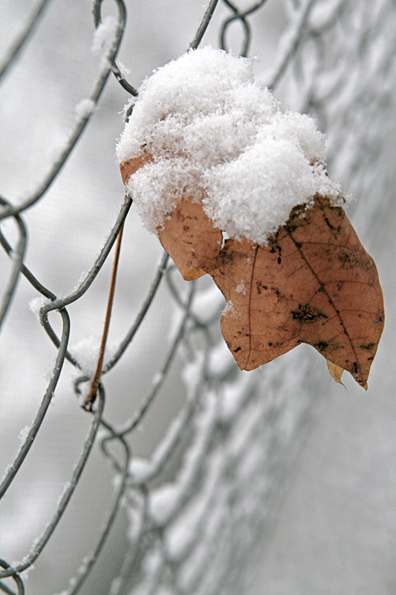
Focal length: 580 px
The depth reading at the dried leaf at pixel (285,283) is 18 cm.
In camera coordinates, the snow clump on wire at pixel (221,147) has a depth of 18 cm.
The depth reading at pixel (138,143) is 18 cm.
